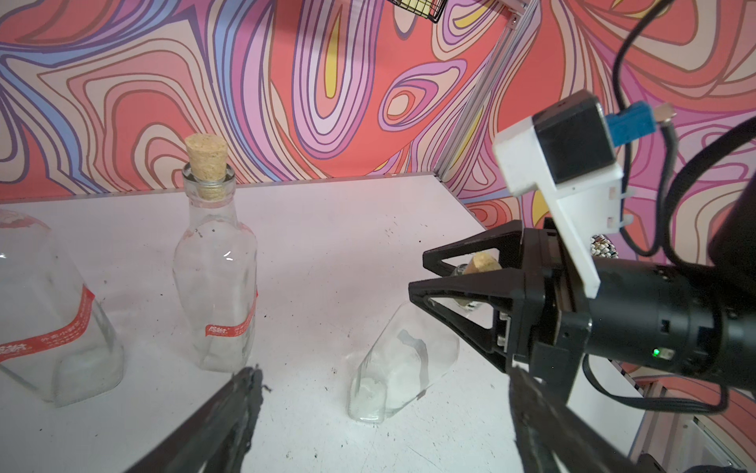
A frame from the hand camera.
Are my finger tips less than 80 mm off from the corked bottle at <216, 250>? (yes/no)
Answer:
no
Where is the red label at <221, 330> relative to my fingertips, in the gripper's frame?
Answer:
left by 152 mm, down by 106 mm, forward by 125 mm
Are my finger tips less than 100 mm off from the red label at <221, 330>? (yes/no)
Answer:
no
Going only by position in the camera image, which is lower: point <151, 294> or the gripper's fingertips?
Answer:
the gripper's fingertips
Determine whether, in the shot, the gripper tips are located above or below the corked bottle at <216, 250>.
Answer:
below
